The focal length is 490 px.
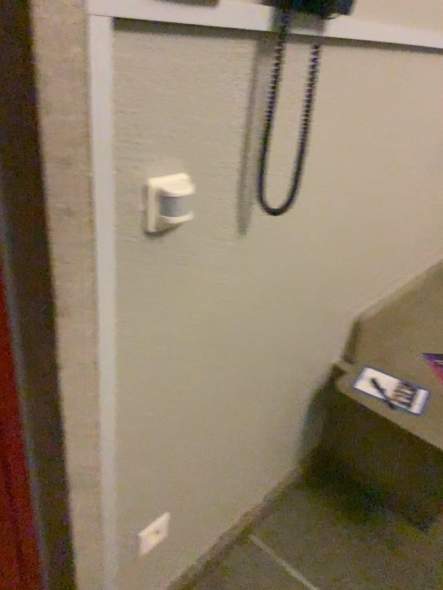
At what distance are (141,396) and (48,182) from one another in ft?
1.54

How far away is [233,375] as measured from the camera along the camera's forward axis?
1146 millimetres

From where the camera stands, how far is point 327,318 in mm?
1436

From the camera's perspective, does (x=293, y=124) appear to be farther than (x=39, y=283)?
Yes

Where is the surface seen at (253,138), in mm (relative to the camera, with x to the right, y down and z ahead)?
(59, -267, 870)

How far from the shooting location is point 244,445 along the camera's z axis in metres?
1.35

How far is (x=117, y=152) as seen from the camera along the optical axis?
67cm

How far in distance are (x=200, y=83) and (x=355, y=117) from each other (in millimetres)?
507

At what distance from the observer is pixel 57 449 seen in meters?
0.79

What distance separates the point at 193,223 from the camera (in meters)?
0.84

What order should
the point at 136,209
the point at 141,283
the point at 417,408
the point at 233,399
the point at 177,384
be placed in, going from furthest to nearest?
the point at 417,408, the point at 233,399, the point at 177,384, the point at 141,283, the point at 136,209

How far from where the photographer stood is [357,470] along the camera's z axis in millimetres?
1732

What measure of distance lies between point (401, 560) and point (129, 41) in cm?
160

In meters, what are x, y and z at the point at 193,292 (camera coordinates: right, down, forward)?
(-0.05, 0.01, 0.91)

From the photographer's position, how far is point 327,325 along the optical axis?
1.46 m

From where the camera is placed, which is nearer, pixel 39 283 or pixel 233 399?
pixel 39 283

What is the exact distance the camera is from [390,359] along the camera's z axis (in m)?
1.65

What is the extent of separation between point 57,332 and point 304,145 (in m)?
0.61

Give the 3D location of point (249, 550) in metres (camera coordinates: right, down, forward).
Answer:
(0.09, 0.80, 1.49)

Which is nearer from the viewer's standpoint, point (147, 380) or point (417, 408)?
point (147, 380)

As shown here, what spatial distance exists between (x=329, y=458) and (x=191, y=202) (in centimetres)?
135

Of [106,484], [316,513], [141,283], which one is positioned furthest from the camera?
[316,513]

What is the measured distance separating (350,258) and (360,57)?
1.80ft
